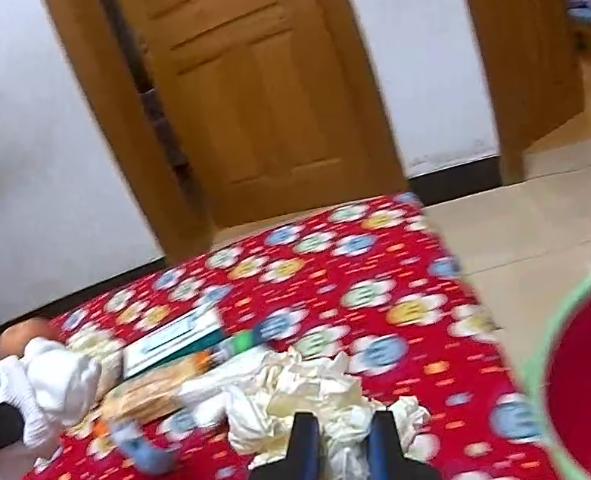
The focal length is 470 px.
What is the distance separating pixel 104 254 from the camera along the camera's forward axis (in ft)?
6.027

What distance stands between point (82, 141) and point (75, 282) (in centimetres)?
66.2

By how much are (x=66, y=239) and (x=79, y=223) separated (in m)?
0.112

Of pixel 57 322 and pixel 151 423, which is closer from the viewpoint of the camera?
pixel 151 423

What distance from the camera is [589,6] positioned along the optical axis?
2926mm

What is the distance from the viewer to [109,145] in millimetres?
1609

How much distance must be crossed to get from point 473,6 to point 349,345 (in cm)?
142.1

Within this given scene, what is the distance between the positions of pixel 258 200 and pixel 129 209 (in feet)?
1.860

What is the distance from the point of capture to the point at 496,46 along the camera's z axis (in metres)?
1.377

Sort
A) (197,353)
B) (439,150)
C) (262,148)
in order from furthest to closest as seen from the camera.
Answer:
(262,148)
(439,150)
(197,353)

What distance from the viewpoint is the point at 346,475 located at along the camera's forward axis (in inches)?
4.36

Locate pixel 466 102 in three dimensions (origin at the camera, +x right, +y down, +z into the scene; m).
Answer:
(0.573, -0.489, 1.479)

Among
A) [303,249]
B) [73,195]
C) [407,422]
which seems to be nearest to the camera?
[407,422]

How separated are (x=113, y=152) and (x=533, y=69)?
1.756m

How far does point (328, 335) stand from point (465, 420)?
131 mm

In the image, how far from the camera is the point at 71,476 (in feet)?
0.970

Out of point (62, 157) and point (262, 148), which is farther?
point (262, 148)

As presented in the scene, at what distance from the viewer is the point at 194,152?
1998 mm

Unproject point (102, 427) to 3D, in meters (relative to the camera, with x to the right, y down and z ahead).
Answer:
(-0.162, 0.147, 0.335)

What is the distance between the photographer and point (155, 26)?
1732 millimetres

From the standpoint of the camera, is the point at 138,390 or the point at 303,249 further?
the point at 303,249

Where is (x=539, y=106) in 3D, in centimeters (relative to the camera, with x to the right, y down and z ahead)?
(106.7, -63.8, 182.7)

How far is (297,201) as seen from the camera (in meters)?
1.976
